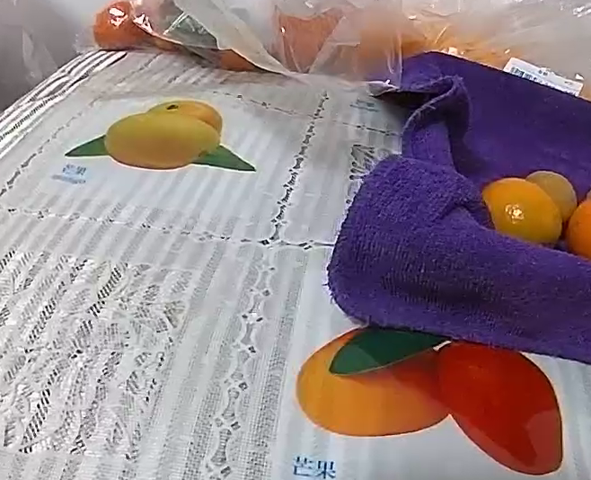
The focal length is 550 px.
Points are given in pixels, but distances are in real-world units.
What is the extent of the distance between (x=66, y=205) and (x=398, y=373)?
0.149 m

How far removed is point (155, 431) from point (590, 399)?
0.450ft

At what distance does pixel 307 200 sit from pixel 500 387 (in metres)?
0.112

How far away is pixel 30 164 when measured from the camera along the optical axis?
9.39 inches

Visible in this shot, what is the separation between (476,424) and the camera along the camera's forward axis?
14.5 cm

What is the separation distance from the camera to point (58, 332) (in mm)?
160

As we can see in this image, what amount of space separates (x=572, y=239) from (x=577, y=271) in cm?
5.9

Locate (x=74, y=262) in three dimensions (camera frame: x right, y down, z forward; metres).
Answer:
(-0.079, 0.003, 0.187)

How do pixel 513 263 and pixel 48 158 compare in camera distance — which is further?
pixel 48 158

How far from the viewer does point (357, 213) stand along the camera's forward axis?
0.165m

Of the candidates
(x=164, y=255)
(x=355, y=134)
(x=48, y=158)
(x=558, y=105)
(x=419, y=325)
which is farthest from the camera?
(x=558, y=105)

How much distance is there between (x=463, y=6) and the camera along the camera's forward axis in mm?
418

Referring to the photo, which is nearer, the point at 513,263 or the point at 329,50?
the point at 513,263

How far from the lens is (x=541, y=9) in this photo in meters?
0.405

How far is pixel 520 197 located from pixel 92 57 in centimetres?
30.4

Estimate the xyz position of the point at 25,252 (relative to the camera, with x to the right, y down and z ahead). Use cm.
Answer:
(-10.1, -0.2, 19.0)

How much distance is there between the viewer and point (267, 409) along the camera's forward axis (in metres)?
0.144

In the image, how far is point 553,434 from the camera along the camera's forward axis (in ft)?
0.477

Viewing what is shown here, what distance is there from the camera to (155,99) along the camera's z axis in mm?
296

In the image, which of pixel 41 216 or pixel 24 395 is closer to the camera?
pixel 24 395

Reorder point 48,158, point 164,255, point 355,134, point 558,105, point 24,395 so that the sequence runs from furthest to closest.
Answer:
1. point 558,105
2. point 355,134
3. point 48,158
4. point 164,255
5. point 24,395

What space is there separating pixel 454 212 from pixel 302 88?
0.645ft

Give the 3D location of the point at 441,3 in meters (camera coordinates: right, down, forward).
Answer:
(0.105, -0.204, 0.425)
